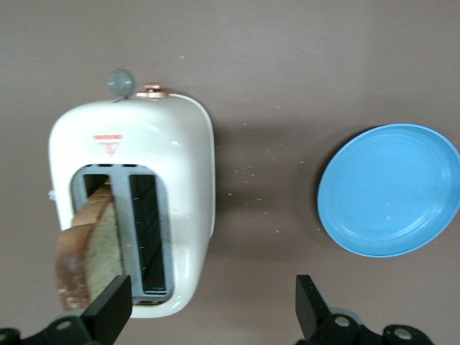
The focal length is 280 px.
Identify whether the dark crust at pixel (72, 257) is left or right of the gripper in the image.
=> Easy: left.
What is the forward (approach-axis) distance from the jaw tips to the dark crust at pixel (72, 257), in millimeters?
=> 36 mm from the fingertips.
